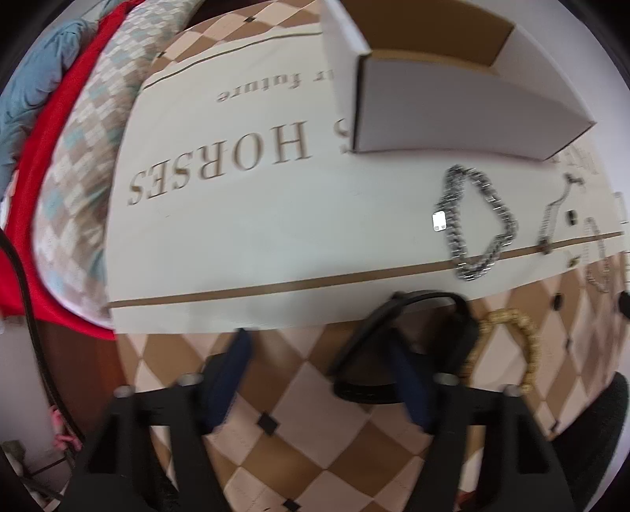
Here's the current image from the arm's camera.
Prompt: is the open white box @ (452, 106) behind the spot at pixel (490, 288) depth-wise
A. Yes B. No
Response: B

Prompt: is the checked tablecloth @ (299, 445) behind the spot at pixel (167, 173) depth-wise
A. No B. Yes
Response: A

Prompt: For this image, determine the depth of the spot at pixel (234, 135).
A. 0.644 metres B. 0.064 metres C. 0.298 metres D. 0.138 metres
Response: D

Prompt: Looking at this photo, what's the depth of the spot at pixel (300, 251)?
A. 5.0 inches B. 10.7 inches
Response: A

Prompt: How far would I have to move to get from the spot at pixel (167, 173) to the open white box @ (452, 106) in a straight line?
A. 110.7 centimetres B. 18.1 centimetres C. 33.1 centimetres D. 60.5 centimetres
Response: B

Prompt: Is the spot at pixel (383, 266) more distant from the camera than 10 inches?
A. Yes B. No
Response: B

